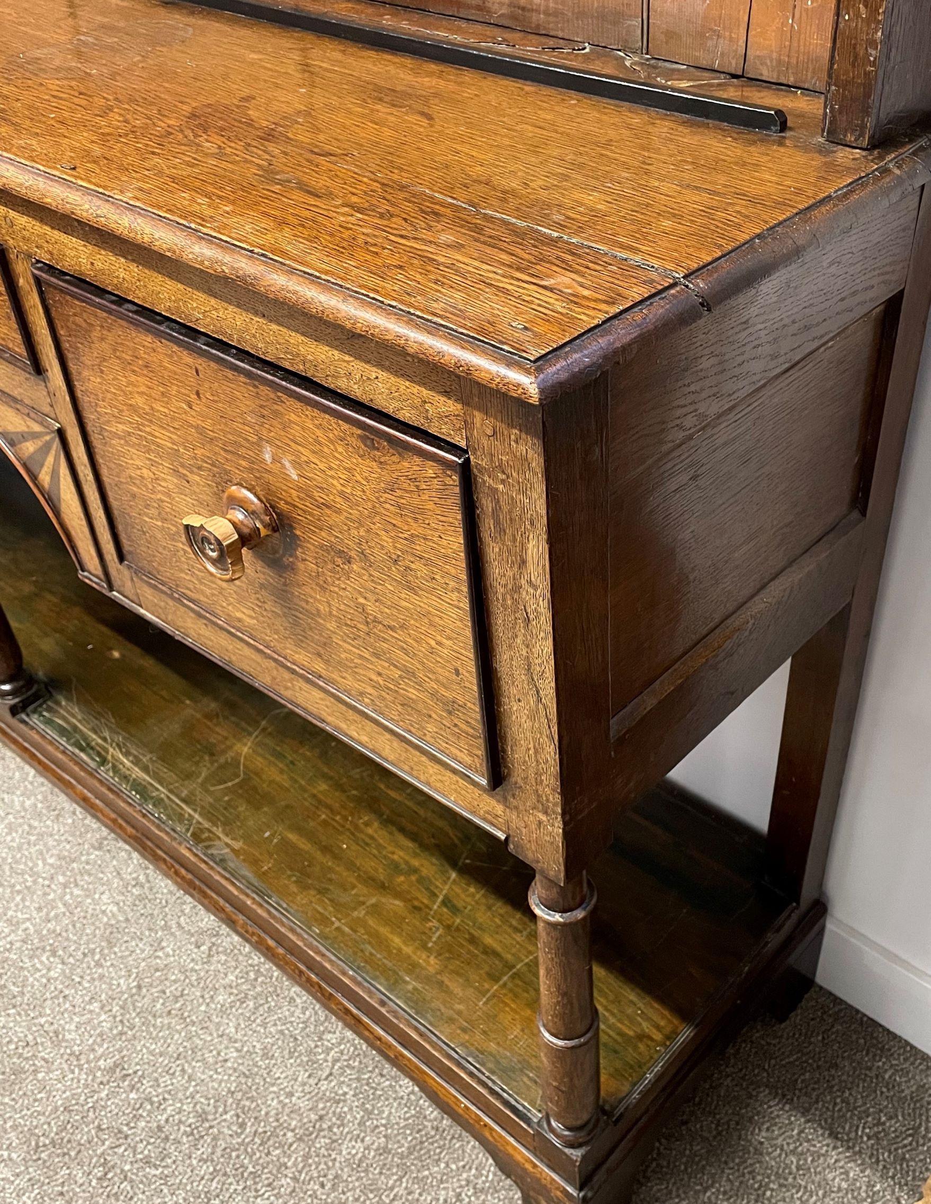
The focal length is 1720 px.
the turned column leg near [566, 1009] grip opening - 0.06 m
